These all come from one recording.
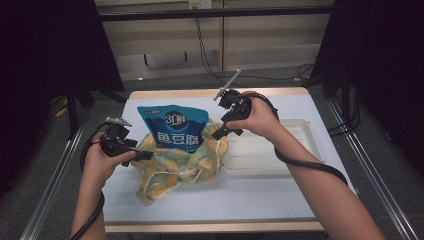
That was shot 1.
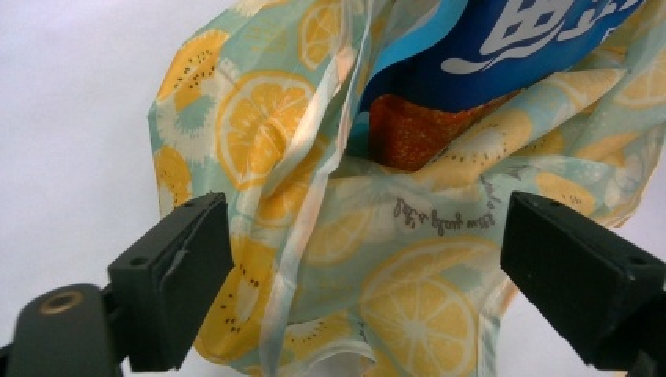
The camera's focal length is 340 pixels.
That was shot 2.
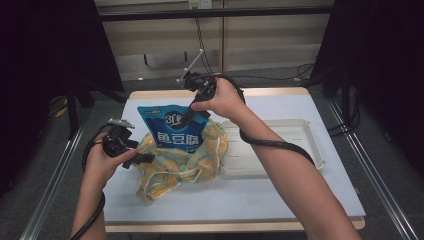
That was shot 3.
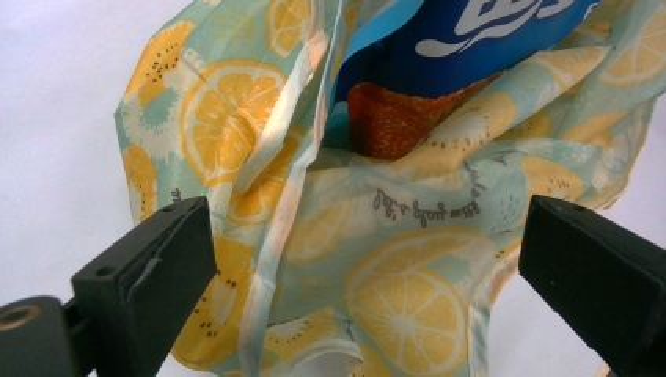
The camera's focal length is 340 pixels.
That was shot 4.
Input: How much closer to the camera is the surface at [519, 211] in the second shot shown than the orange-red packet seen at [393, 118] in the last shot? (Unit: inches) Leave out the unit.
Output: 1.7
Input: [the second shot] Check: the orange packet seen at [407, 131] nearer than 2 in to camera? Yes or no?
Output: no
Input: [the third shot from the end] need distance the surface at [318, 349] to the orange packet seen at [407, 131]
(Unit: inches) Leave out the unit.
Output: 3.3
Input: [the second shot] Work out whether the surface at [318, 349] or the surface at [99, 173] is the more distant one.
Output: surface at [99, 173]
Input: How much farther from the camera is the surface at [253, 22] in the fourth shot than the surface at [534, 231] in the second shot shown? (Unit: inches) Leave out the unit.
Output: 1.6
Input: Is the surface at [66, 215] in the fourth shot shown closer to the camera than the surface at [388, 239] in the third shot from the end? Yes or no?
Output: no
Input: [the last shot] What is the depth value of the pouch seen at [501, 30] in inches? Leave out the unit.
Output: 3.9
